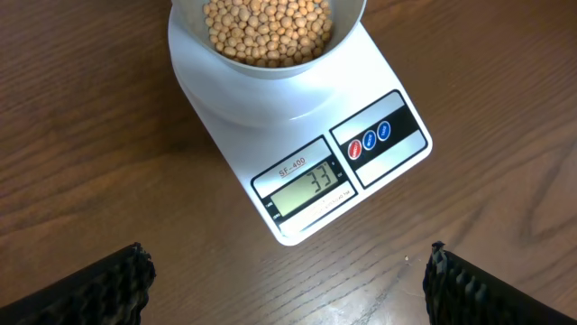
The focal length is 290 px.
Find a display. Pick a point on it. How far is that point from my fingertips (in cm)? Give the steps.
Where the fingertips would meet: at (287, 266), depth ≈ 9.5 cm
Display: at (315, 181), depth ≈ 22.7 cm
Ahead = object depth - fingertip depth = 22.7 - 9.5 = 13.2 cm
Right of the fingertips ≈ 2.0 cm
Down from the fingertips ≈ -2.0 cm
Straight-line distance = √(ahead² + right² + down²) = √(13.2² + 2.0² + (-2.0)²) = 13.5 cm
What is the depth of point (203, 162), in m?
0.240
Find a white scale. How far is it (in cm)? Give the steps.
Pixel: (319, 134)
Opposite edges: (215, 140), (372, 42)
Apparent span = √((372 - 215)² + (140 - 42)²) = 185 px
True span ≈ 14.9 cm
Depth = focal length · true span / apparent span = 290 · 14.9 / 185 = 23.4 cm
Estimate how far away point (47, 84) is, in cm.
23.7
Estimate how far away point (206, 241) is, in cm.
23.3
